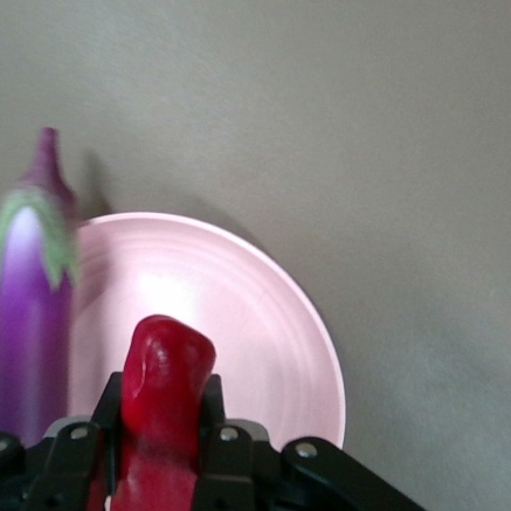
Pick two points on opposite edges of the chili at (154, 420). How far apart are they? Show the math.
True size ≈ 2.2 cm
Opposite edges: (122, 416), (197, 427)
Apparent size = √((197 − 122)² + (427 − 416)²) = 76 px
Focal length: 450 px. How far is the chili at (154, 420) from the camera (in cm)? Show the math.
Distance = focal length × true size ÷ apparent size = 450 × 2.2 ÷ 76 = 13.0 cm
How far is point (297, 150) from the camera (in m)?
0.233
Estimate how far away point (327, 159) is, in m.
0.232
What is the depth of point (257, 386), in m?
0.241
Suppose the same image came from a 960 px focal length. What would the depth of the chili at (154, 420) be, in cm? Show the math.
Distance = focal length × true size ÷ apparent size = 960 × 2.2 ÷ 76 = 27.8 cm
